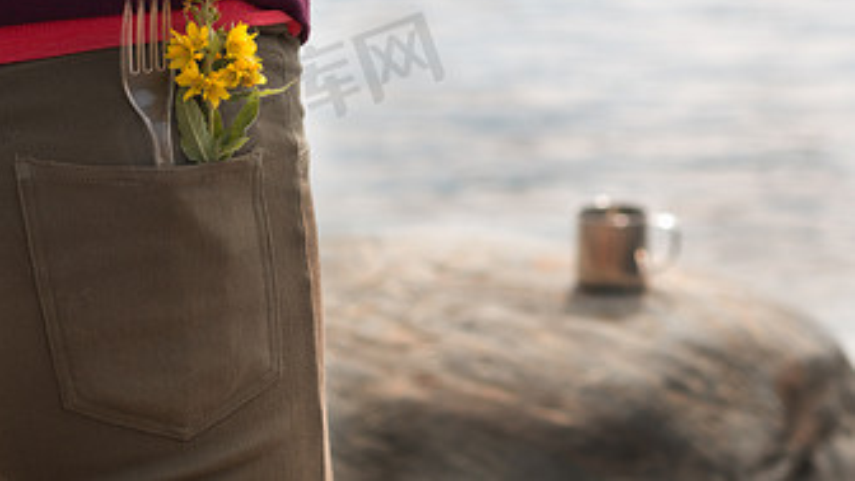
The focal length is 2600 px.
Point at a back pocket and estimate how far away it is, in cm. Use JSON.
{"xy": [153, 288], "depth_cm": 135.0}
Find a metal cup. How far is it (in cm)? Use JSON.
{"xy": [622, 245], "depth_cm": 334.7}
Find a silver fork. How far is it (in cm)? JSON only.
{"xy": [148, 69], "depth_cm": 137.1}
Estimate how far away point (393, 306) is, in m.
3.28
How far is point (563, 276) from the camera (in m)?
3.41
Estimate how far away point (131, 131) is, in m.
1.37
